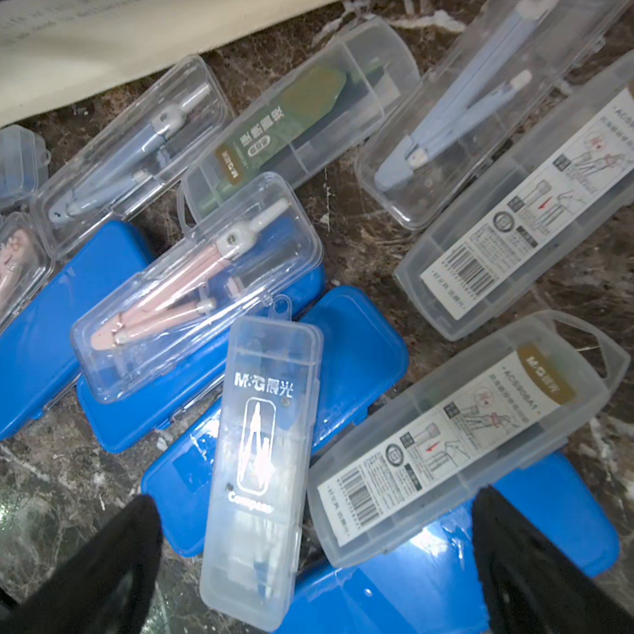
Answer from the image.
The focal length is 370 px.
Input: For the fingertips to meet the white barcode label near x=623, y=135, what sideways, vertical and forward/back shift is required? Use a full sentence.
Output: To bring the fingertips to the white barcode label near x=623, y=135, the gripper must move 11.8 cm to the right, 7.7 cm up and 9.3 cm forward.
